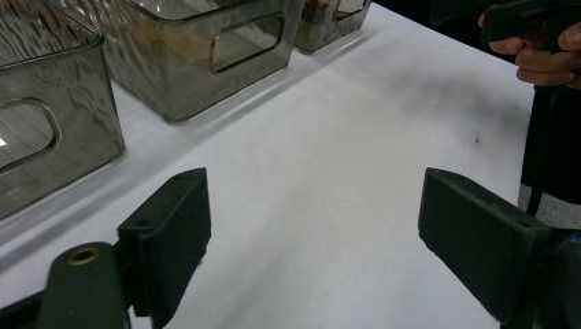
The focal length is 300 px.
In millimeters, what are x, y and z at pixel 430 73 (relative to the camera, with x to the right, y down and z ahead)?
(180, -118, 379)

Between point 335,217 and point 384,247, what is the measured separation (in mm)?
36

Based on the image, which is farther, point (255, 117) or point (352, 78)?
point (352, 78)

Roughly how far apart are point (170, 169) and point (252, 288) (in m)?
0.092

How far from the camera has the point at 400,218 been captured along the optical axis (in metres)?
0.206

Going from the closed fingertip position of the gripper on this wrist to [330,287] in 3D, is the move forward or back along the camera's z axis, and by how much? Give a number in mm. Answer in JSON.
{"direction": "forward", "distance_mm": 49}

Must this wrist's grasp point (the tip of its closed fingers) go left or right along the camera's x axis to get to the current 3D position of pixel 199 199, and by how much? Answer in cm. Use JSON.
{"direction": "left", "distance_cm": 3.7}

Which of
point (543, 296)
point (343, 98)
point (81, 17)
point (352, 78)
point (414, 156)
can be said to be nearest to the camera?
point (543, 296)

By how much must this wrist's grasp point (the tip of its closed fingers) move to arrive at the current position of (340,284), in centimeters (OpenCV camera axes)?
(1.8, 5.9, 5.1)

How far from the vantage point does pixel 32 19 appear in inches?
6.77

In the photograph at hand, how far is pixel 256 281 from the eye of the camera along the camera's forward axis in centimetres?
15.5

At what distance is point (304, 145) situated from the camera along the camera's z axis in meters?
0.234

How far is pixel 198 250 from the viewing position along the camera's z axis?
91mm

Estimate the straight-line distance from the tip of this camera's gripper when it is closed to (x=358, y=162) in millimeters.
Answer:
129

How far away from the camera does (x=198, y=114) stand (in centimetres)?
22.9

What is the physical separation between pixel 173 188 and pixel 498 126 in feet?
1.178

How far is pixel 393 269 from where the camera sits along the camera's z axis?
0.178 meters

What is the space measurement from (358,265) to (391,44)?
0.344 m

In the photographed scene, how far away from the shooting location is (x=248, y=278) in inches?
6.12

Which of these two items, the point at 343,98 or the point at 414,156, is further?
the point at 343,98

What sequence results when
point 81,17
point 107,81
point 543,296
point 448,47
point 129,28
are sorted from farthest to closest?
point 448,47, point 81,17, point 129,28, point 107,81, point 543,296

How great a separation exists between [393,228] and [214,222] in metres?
0.117

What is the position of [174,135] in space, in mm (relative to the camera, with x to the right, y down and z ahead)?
(-82, -21, 210)

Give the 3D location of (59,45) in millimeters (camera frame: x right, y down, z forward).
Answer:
(-132, -68, 168)

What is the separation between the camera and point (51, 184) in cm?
15.5

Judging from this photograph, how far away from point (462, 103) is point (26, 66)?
0.381 metres

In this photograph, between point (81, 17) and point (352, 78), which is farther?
point (352, 78)
